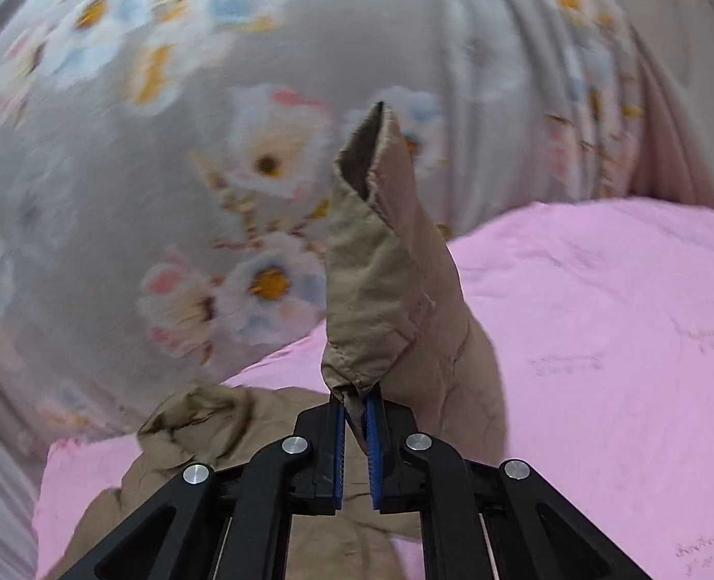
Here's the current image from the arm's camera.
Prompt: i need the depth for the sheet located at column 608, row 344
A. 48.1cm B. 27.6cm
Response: B

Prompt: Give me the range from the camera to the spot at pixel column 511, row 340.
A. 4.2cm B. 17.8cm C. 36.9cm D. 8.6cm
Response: C

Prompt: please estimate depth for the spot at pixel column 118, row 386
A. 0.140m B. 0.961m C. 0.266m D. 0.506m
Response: D

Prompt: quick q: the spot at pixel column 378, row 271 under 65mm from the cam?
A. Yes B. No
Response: B

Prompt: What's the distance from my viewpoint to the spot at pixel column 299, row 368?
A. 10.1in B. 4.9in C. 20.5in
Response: C

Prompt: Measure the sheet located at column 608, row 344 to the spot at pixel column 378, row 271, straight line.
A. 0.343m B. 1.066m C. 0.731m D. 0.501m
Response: A

